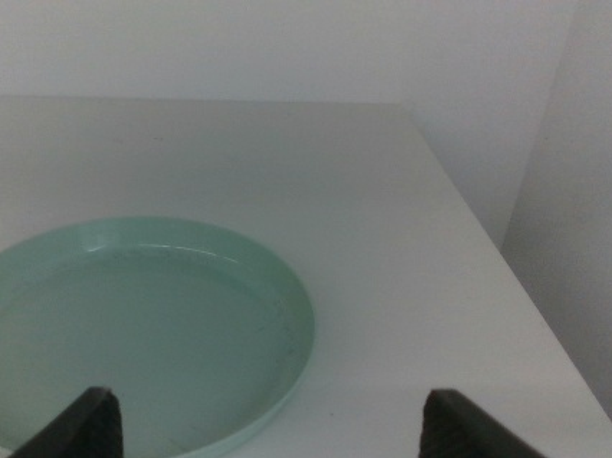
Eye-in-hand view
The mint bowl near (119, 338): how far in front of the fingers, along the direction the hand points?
about 20.2 cm
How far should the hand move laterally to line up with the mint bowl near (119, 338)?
6.9 cm left
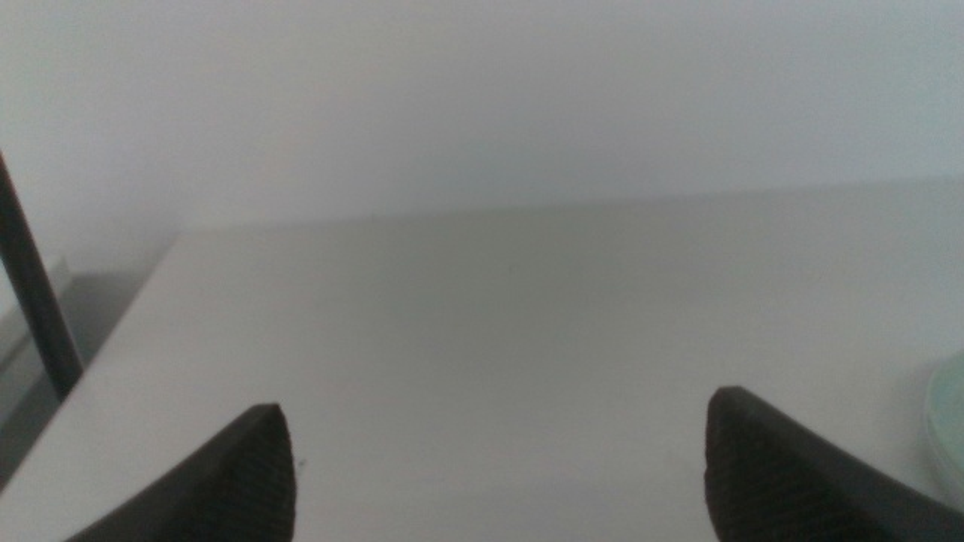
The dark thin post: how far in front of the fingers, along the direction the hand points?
about 28.2 cm
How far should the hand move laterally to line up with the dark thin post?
26.9 cm left
